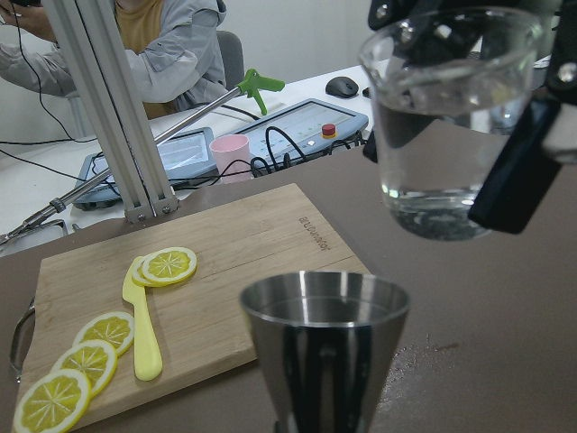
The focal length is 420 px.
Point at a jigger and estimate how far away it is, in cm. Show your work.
Pixel: (325, 329)
Endpoints: (256, 351), (394, 351)
Size in pixels = 394 - 256 = 138 px
Physical size: about 3.2 cm
Depth = focal length * physical size / size in pixels = 420 * 3.2 / 138 = 9.7 cm
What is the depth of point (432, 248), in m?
0.455
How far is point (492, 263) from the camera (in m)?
0.425
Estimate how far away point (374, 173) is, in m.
0.595
